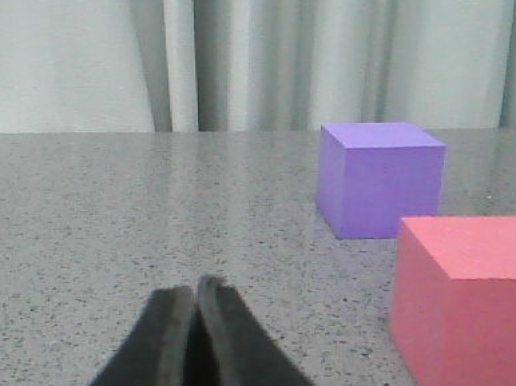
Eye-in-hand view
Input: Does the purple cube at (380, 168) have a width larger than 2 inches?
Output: yes
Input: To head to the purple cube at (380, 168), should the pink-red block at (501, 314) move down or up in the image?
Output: up
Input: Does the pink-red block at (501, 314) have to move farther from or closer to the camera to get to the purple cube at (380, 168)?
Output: farther
